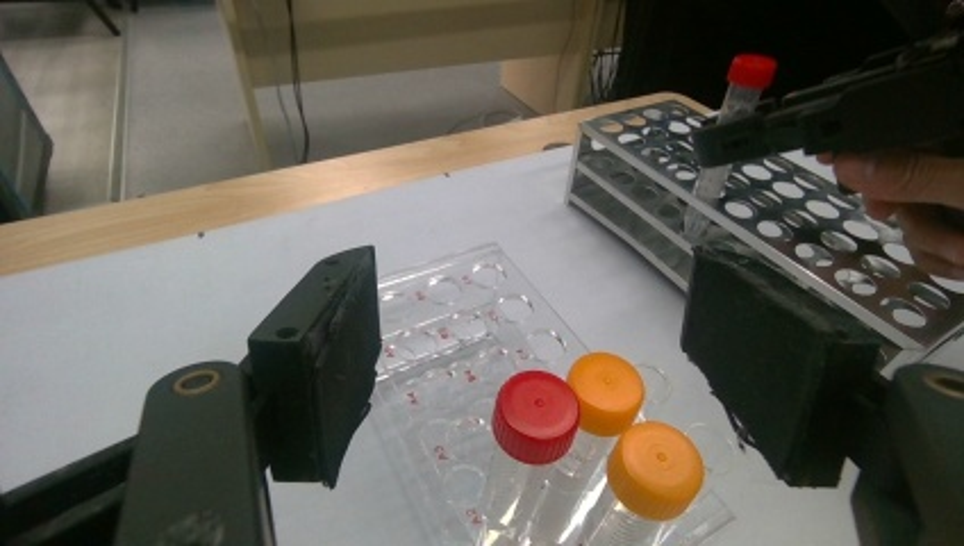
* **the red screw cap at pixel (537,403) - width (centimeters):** 2.0
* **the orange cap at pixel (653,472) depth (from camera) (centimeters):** 11.4
